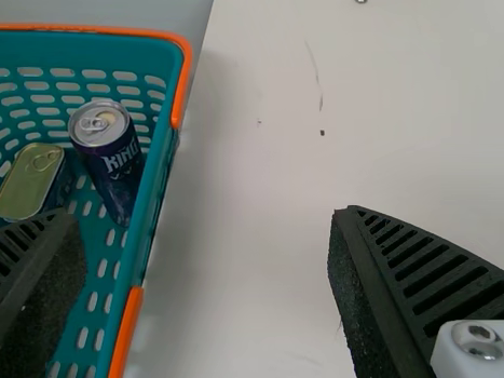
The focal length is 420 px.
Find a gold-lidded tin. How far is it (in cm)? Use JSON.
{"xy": [37, 185], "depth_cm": 46.8}
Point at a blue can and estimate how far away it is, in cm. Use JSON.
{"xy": [101, 129], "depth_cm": 36.9}
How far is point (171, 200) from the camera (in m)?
0.347
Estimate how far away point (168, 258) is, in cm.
32.0
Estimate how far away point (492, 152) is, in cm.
37.0
